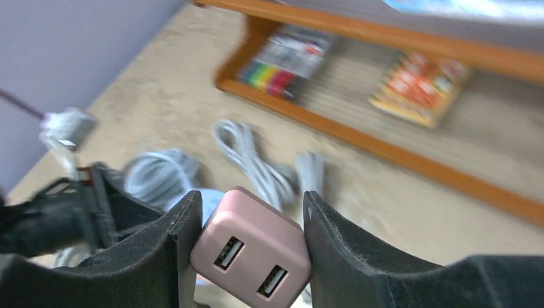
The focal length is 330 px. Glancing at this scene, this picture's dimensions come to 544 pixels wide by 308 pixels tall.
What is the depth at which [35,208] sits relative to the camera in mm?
309

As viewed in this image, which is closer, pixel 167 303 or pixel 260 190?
pixel 167 303

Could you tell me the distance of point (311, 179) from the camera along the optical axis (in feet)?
1.271

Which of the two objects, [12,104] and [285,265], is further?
[12,104]

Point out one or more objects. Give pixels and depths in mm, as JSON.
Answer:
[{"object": "pink two-port USB plug", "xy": [251, 253], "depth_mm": 111}]

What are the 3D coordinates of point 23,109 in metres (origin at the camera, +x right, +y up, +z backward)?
(-0.486, 0.087, -0.625)

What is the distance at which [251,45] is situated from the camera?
1.846 feet

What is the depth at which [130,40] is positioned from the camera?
2.444ft

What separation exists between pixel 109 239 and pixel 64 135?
111 millimetres

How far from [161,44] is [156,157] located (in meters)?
0.336

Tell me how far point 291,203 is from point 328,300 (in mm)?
322

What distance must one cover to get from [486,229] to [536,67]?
0.563ft

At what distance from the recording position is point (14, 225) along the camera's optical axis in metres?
0.297

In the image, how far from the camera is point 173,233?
94 mm

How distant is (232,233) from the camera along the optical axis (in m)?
0.111

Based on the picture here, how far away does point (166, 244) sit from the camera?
0.285ft

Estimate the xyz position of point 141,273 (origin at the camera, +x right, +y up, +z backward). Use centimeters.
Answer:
(-2.7, -2.4, -6.6)

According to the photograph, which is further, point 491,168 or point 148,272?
point 491,168
